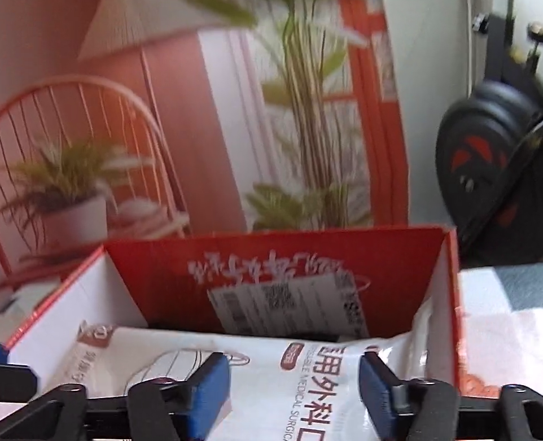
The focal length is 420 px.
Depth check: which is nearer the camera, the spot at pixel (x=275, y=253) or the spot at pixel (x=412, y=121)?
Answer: spot at pixel (x=275, y=253)
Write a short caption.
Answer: A black gripper reaches toward a white printed package inside a red box.
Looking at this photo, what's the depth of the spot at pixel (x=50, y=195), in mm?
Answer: 755
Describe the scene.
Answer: A red box with a pale interior on its sides holds a white package printed with Chinese characters, and black gripper fingers are in front of it. Behind the box are green plants, a chair with a rounded spindle back and a pinkish wall. Some black equipment stands at the right.
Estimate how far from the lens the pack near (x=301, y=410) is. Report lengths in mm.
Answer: 208
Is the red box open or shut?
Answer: The red box is open.
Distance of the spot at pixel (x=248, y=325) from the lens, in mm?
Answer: 360
